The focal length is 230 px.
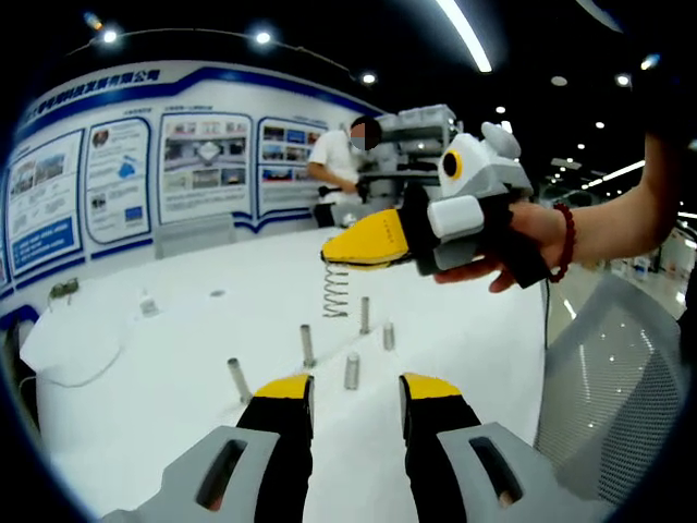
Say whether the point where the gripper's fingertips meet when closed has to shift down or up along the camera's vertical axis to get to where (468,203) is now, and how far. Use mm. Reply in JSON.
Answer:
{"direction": "up", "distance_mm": 96}

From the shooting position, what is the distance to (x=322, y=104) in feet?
7.887

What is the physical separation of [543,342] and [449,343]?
17.8cm

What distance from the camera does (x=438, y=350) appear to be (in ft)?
0.962

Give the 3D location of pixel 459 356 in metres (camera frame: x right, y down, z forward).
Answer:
(0.144, 0.122, 0.275)

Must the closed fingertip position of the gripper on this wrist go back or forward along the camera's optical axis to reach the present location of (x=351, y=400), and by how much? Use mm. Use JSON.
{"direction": "forward", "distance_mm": 100}

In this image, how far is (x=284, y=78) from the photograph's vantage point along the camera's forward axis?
1924 millimetres

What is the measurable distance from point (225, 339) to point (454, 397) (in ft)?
1.095

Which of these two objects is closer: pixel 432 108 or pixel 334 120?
pixel 432 108

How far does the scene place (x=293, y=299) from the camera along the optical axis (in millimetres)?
455

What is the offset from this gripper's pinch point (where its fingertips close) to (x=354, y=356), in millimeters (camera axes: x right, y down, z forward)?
(-2, 54, 160)

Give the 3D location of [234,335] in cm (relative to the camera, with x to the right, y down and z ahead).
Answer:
(-18.6, 10.7, 32.0)

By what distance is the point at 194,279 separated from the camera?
0.540 m

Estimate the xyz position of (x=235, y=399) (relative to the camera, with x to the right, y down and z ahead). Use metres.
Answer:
(-0.128, 0.145, 0.200)

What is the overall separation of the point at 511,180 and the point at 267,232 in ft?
8.096

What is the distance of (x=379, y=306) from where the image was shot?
0.429 m

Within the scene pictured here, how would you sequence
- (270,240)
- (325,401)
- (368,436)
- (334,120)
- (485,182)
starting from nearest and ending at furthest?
(485,182)
(368,436)
(325,401)
(270,240)
(334,120)

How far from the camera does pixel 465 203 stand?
4.73 inches

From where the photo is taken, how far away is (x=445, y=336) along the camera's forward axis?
0.327m

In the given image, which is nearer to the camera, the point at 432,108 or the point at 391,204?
the point at 432,108

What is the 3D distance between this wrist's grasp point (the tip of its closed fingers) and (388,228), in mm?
83

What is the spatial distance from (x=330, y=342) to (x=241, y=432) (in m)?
0.269

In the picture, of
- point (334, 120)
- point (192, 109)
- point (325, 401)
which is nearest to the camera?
point (325, 401)

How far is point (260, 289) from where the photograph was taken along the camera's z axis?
1.640 feet

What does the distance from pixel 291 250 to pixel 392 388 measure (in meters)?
0.721

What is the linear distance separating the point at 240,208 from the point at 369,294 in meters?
2.042

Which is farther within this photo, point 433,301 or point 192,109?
point 192,109
